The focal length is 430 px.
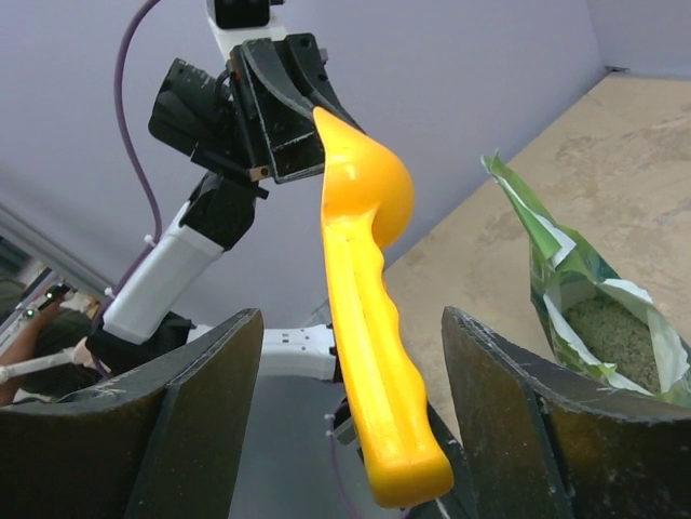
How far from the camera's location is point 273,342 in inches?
22.15

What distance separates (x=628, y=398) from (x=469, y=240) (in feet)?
2.437

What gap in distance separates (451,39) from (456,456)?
70.0 centimetres

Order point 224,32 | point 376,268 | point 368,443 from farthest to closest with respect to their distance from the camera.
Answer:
point 224,32 → point 376,268 → point 368,443

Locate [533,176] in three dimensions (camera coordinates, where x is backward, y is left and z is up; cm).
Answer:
(-80.5, -34.2, 17.0)

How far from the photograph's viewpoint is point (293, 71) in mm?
300

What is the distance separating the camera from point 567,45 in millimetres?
863

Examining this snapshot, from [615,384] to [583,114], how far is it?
2.365 feet

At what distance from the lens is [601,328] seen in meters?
0.460

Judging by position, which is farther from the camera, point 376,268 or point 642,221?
point 642,221

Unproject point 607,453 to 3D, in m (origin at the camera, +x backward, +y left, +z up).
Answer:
(-0.053, -0.032, -0.023)

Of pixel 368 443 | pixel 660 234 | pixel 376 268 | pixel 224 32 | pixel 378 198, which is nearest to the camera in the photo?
pixel 368 443

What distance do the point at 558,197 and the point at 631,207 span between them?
0.120 meters

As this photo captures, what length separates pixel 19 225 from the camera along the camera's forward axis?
0.652 metres

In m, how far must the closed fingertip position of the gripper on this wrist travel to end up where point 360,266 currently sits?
0.020

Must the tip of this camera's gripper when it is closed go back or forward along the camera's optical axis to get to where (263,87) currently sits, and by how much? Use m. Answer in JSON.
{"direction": "forward", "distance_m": 0.149}

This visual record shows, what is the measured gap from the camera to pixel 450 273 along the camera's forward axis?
76.7 centimetres

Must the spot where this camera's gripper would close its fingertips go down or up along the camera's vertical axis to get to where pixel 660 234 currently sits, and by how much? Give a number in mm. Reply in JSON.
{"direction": "up", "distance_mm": 62}

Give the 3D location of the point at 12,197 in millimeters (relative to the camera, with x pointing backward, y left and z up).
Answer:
(-644, 525, 105)

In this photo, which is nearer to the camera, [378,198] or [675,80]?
[378,198]

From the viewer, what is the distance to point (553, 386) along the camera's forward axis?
8.0cm

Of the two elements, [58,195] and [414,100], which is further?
[414,100]

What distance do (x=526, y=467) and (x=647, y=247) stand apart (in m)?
0.630

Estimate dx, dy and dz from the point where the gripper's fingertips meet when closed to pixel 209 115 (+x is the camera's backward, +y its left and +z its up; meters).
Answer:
(-0.214, 0.122, 0.147)

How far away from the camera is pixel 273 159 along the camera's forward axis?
305mm

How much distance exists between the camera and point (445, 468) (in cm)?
11.1

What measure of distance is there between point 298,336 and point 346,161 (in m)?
0.420
